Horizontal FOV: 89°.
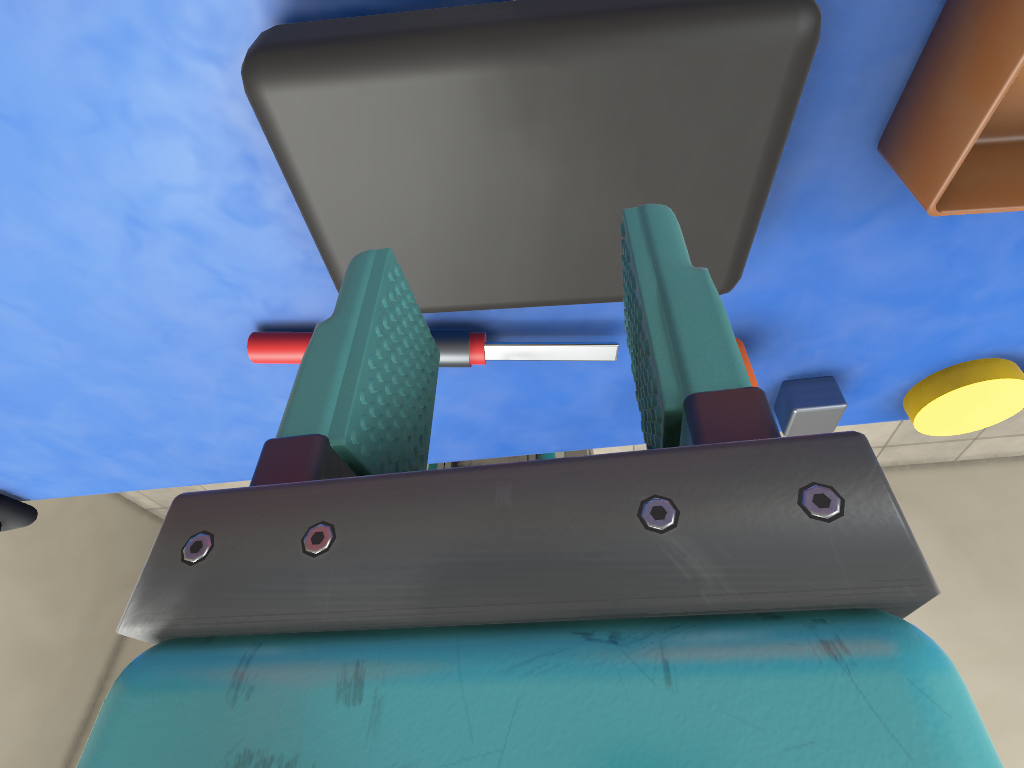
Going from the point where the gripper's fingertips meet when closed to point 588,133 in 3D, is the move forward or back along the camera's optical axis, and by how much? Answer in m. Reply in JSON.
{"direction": "forward", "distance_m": 0.081}

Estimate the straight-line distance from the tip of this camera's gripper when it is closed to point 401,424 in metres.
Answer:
0.044

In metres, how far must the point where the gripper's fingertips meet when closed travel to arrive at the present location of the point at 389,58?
0.124

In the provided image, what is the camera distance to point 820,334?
365mm

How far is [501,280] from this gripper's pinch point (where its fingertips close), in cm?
14.5

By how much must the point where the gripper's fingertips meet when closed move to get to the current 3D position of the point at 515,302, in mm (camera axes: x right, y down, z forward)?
(0, -21, 154)

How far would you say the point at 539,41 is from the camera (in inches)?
7.40

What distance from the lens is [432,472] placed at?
0.235ft

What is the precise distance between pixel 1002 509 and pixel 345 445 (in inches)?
100.34

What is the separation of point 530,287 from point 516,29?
4.56 inches

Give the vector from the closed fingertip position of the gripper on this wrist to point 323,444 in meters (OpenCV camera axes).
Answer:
(-0.032, 0.033, -0.043)

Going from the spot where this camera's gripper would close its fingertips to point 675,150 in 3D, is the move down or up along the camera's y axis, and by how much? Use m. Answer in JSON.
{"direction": "up", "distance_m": 0.073}

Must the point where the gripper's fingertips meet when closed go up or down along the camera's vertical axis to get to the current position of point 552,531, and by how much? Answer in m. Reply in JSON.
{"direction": "down", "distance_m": 0.040}

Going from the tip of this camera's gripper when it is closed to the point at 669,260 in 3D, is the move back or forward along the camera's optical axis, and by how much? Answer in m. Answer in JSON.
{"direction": "back", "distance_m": 0.032}

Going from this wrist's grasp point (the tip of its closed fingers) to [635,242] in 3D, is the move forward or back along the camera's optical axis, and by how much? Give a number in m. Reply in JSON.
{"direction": "back", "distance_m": 0.026}

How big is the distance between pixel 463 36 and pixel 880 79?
0.618ft

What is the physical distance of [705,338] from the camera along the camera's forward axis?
8.4 cm

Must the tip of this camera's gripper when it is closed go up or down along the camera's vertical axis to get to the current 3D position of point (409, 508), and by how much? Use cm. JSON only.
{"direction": "down", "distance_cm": 3.9}

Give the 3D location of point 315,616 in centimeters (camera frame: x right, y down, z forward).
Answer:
(-2.3, 2.8, 6.2)

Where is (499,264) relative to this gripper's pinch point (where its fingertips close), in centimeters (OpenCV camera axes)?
(-0.8, -3.7, 13.3)
